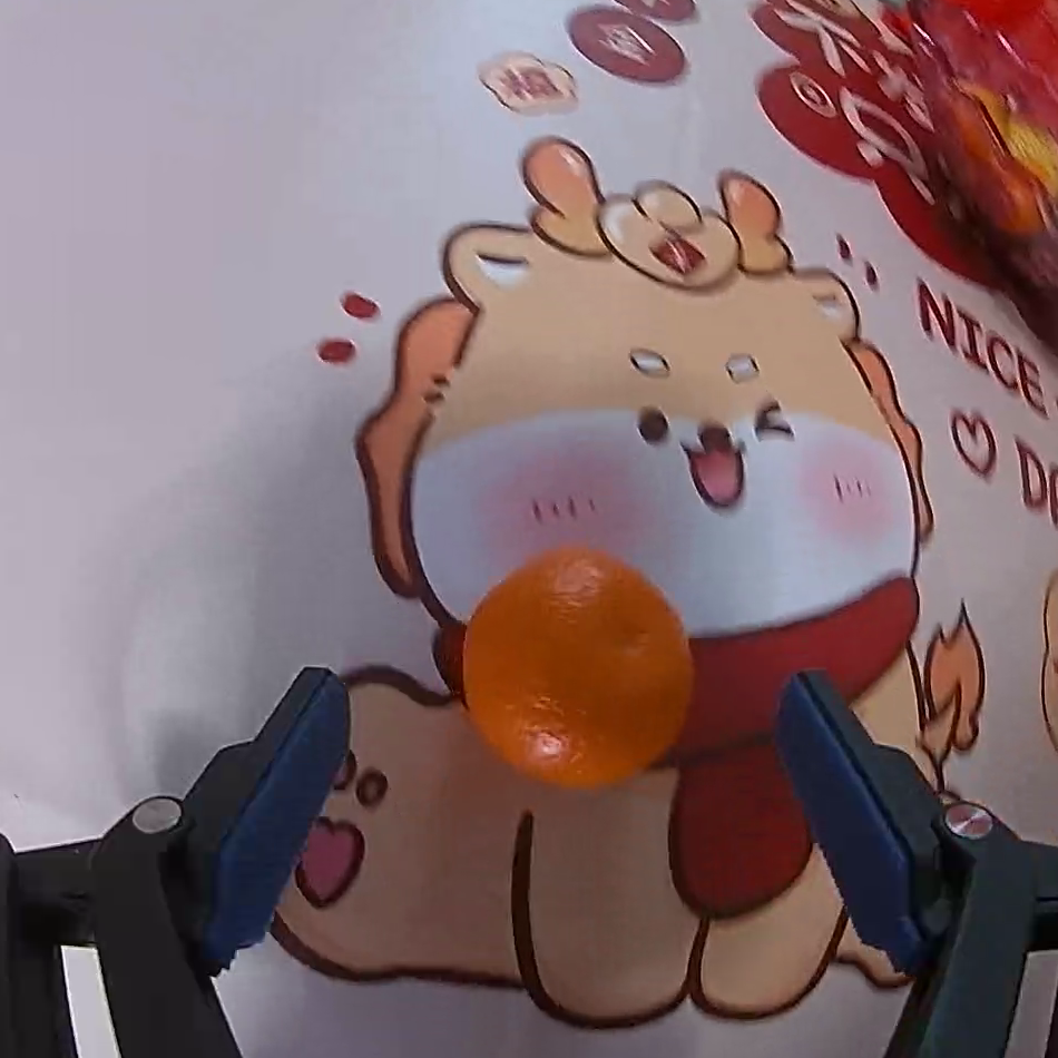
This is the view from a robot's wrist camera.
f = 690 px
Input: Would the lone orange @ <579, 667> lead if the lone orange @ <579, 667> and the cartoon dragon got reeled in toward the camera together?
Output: Yes
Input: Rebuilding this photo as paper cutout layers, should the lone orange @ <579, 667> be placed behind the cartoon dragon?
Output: No
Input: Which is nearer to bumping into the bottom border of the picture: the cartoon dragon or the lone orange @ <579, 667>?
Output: The lone orange
